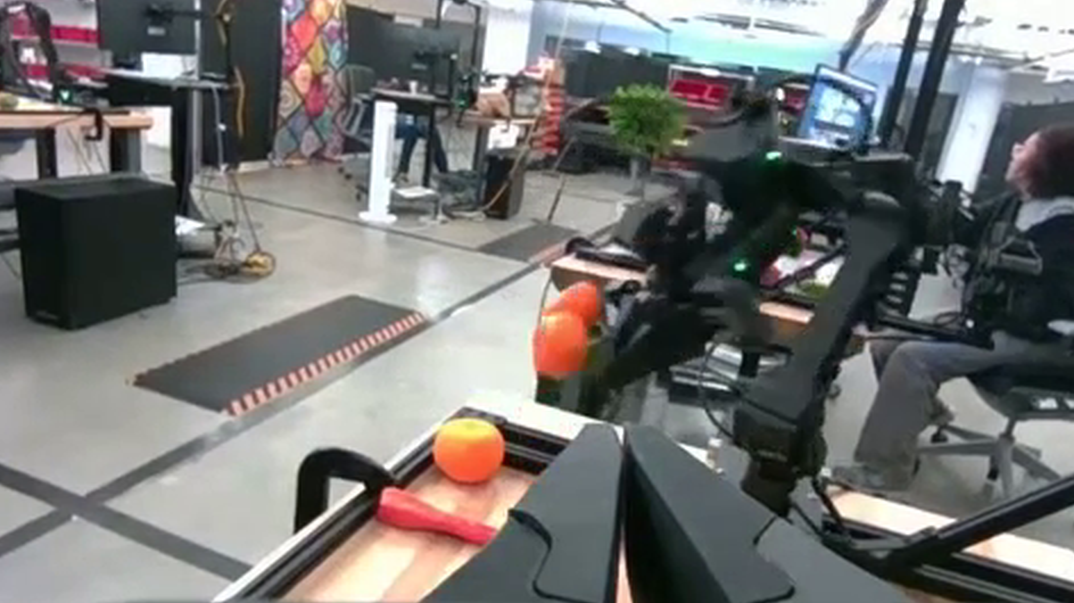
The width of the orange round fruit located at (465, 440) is 7.7 centimetres.
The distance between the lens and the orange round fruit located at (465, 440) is 80.4 centimetres.
